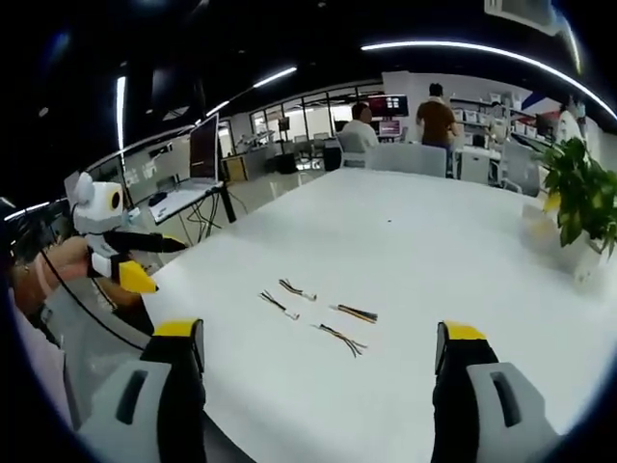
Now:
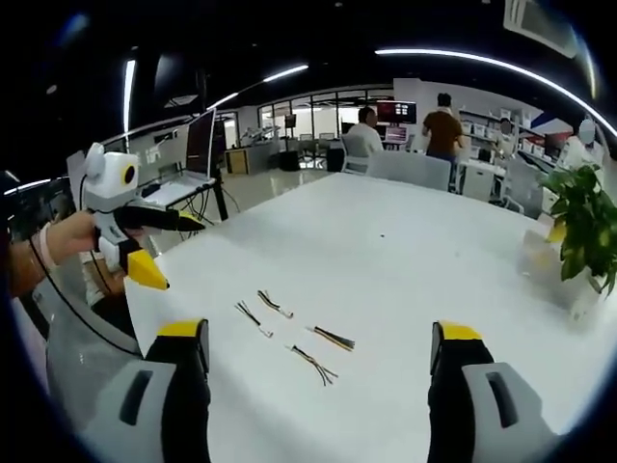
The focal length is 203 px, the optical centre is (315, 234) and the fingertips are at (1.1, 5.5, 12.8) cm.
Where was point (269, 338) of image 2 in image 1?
[295, 320]
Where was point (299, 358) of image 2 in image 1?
[327, 334]
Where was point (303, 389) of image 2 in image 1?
[334, 363]
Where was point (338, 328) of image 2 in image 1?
[360, 304]
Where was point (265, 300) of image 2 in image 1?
[287, 287]
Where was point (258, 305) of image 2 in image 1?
[281, 292]
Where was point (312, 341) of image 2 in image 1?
[338, 318]
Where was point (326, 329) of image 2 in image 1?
[349, 306]
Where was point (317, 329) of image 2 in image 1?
[341, 306]
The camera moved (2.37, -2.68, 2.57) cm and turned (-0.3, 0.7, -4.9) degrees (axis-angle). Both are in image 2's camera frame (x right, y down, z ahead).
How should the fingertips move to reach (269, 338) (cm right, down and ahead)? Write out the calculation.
In image 1: (295, 320)
Lens distortion: too large to triangulate
Estimated depth ≈ 27.6 cm
Right of the camera ≈ -7.1 cm
Down from the camera ≈ 15.9 cm
Offset = (right, down, depth) − fingertips = (-7.1, 15.9, 27.6) − (1.1, 5.5, 12.8) = (-8.2, 10.4, 14.8) cm
Between the fingers? no
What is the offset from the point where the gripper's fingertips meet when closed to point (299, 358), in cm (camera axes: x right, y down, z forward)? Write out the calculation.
In image 1: (327, 334)
Lens distortion: too large to triangulate
Estimated depth ≈ 24.6 cm
Right of the camera ≈ -2.3 cm
Down from the camera ≈ 17.4 cm
Offset = (right, down, depth) − fingertips = (-2.3, 17.4, 24.6) − (1.1, 5.5, 12.8) = (-3.4, 11.9, 11.8) cm
Between the fingers? no
